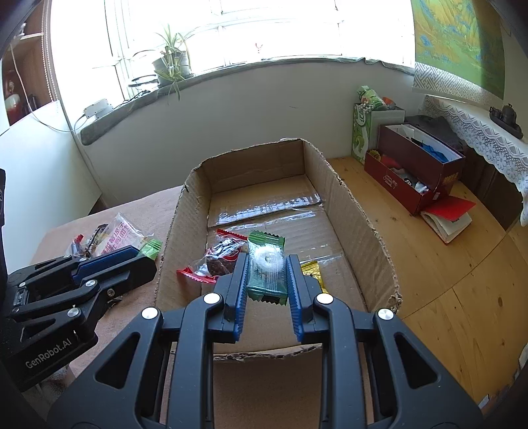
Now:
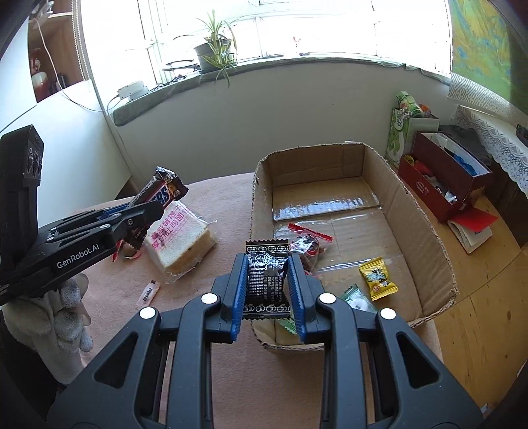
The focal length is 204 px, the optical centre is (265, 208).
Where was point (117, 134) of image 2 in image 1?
[85, 153]
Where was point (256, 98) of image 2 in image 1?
[212, 108]
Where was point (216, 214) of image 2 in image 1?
[159, 225]
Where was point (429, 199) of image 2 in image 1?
[399, 192]
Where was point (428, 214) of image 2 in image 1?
[398, 207]
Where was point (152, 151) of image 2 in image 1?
[118, 168]
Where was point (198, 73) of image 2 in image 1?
[156, 87]
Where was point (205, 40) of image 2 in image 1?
[161, 54]
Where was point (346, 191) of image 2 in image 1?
[285, 191]
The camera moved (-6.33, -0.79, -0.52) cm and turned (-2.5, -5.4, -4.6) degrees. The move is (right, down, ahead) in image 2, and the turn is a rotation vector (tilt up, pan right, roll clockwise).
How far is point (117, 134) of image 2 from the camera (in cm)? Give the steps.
In image 1: (85, 153)
Lens distortion: too large to triangulate
Depth ≈ 65.5 cm
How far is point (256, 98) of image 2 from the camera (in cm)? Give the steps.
In image 1: (212, 108)
Lens distortion: too large to triangulate
Depth ≈ 62.6 cm
